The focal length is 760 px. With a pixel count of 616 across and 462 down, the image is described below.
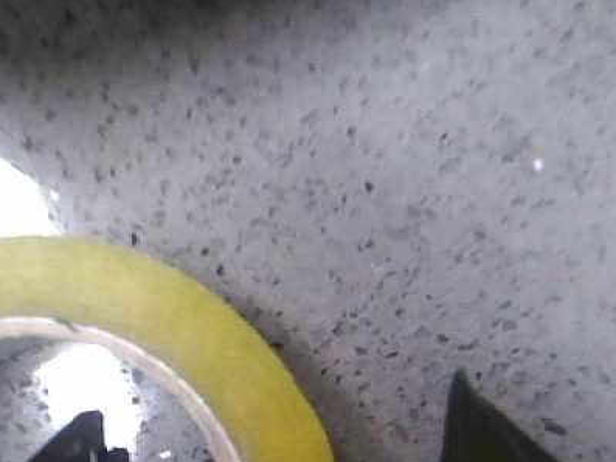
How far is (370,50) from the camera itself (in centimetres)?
19.2

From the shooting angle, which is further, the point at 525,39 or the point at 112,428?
the point at 525,39

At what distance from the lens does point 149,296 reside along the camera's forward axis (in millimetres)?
130

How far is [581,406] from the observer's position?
0.183 meters

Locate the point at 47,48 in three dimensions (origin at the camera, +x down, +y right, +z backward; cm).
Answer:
(-4.4, -6.3, -18.5)

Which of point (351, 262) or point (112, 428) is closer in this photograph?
point (112, 428)

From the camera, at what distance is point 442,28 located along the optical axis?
0.637ft

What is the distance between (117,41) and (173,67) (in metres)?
0.015

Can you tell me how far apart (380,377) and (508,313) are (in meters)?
0.034

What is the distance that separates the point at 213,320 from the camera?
13.2 centimetres

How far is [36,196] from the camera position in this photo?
0.179 m

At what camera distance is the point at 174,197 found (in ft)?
0.597

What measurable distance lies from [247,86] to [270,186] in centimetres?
2.6

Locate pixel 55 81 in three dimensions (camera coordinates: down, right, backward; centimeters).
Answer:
(-3.6, -6.1, -18.4)

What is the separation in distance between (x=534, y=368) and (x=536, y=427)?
0.014 m

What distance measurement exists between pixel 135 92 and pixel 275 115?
1.35 inches

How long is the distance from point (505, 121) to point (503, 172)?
0.042ft

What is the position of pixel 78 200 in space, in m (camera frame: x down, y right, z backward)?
(-0.007, -0.055, -0.180)

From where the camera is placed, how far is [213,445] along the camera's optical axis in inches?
5.04

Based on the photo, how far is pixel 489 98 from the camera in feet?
0.631

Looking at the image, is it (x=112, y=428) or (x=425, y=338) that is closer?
(x=112, y=428)
